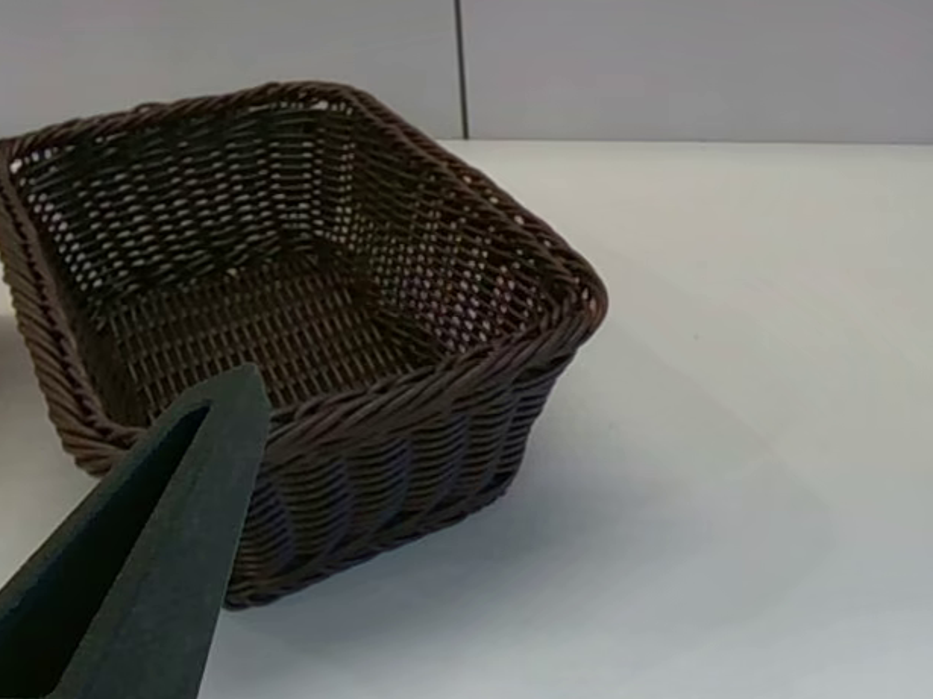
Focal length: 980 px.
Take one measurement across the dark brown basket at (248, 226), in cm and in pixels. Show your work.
Physical size: about 20.0 cm
Edge pixels: (47, 401), (546, 226)
Size in pixels = sqrt((546 - 47)^2 + (401 - 226)^2) = 529 px
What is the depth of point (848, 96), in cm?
69.2
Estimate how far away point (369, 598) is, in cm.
38.5
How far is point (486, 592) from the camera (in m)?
0.388
